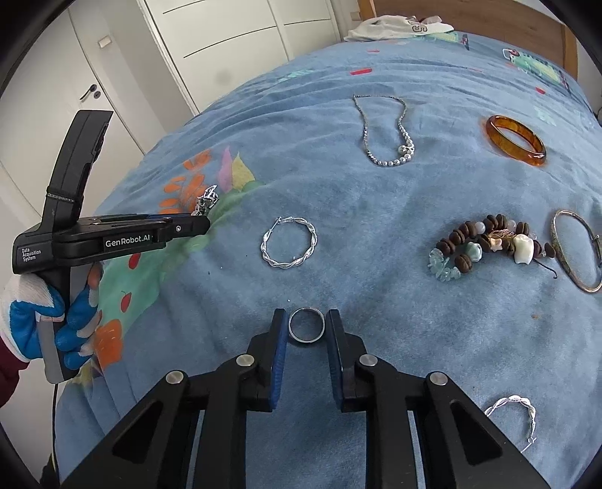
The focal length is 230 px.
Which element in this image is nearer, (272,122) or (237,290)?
(237,290)

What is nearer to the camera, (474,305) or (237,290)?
(474,305)

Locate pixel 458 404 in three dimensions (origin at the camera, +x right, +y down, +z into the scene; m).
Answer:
(0.048, 0.047, 0.051)

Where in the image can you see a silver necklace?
[388, 132]

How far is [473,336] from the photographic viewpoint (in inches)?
3.41

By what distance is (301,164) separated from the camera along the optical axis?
188 millimetres

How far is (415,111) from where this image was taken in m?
0.19

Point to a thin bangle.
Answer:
(578,250)

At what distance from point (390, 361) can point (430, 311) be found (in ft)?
0.10

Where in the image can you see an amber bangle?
(514,139)

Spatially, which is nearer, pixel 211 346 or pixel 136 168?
pixel 211 346

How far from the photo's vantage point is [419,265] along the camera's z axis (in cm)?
11.6

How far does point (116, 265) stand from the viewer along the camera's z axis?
0.703ft

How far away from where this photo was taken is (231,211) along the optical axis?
7.32 inches

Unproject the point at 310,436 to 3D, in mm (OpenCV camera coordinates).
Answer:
(2, 83, 84)

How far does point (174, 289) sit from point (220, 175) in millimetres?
132

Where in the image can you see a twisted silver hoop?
(289,243)

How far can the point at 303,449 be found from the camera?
0.263ft

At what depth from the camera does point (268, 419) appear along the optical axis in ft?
0.31

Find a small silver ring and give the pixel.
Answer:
(306, 325)

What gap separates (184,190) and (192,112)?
912 mm

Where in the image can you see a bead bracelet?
(485, 246)

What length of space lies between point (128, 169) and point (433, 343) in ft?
5.54
